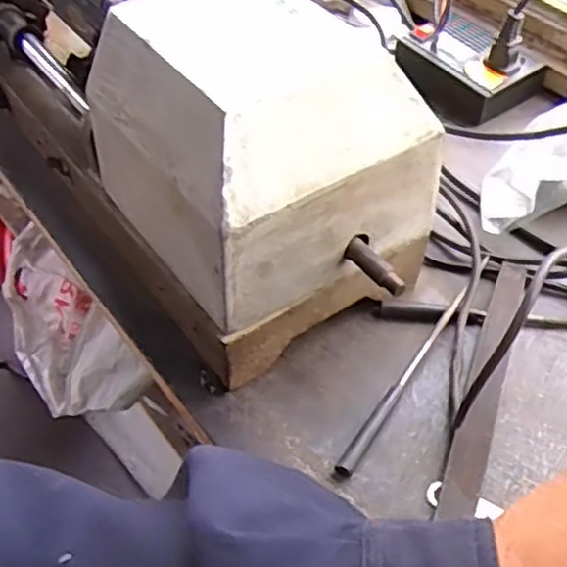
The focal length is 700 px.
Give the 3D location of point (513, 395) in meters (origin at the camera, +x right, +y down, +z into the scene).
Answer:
(0.129, 0.063, 0.392)

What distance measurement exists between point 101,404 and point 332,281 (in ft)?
1.25

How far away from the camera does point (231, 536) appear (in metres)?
0.24

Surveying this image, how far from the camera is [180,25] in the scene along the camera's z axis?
365 millimetres

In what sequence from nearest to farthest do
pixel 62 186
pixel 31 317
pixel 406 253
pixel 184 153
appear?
pixel 184 153, pixel 406 253, pixel 62 186, pixel 31 317

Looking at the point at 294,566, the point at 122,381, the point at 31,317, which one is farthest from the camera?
the point at 31,317

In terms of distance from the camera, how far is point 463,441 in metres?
0.36

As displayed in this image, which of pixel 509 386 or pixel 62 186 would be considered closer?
pixel 509 386

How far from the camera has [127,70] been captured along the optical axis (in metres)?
0.36

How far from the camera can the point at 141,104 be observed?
1.163 feet

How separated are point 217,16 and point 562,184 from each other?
0.758ft

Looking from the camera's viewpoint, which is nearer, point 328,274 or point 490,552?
point 490,552

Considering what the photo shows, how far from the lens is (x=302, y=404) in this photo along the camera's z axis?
388 mm

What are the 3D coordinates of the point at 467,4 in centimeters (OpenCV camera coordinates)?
(14.9, -22.5, 59.3)

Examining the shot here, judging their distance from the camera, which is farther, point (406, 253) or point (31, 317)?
point (31, 317)

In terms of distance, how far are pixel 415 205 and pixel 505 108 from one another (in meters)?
0.21

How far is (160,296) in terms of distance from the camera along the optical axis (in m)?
0.41

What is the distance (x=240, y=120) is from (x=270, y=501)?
0.536 ft

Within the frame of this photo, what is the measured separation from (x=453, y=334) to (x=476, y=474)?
9.0 cm

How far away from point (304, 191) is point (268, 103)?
4.3 centimetres

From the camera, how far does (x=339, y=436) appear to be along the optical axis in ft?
1.23

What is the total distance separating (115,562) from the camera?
25.5 cm

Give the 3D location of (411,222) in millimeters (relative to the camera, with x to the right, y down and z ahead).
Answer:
(71, -33, 397)
